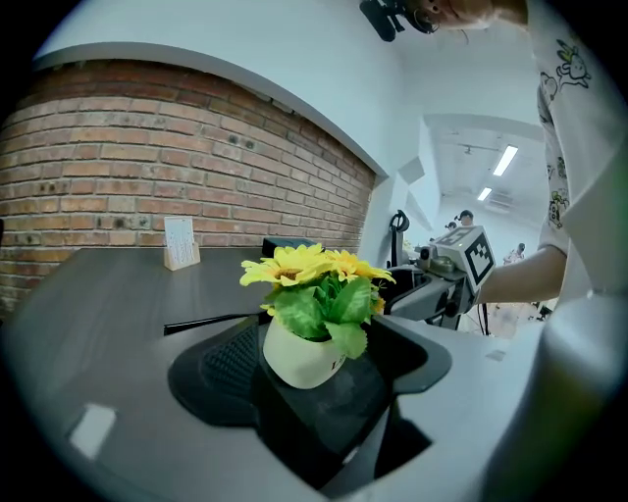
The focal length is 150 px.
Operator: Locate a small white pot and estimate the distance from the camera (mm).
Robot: <300, 358>, 133 millimeters
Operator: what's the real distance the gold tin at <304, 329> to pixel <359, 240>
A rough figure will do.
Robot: I can't see the gold tin here.
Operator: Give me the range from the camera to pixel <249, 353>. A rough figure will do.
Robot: Roughly 69 millimeters
